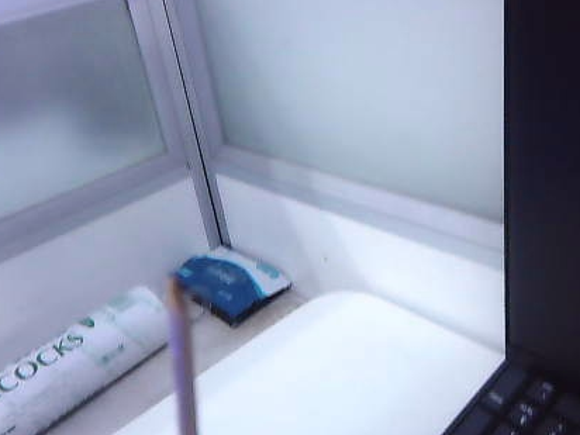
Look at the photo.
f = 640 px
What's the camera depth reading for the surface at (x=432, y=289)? 54.9cm
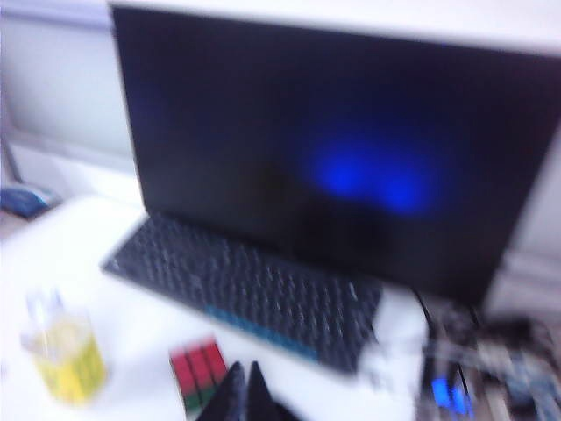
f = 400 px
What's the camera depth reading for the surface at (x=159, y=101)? 55.7cm
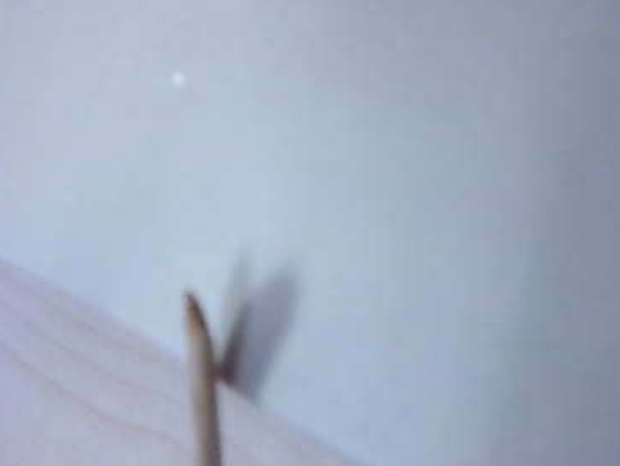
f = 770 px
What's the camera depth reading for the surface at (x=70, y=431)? 23.0cm
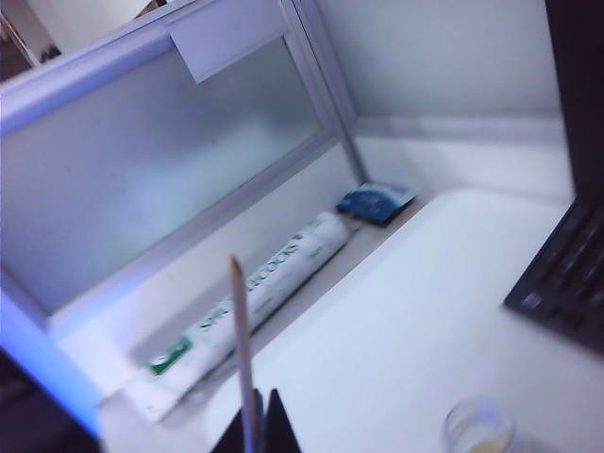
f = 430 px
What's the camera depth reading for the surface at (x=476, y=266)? 50.1cm
